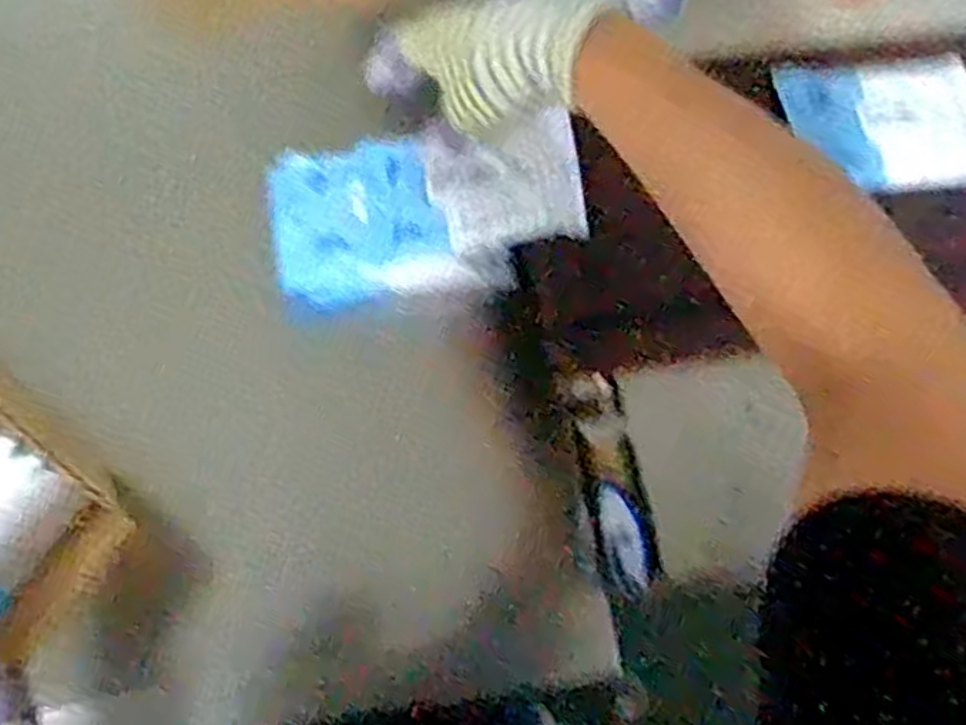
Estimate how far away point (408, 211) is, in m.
0.563
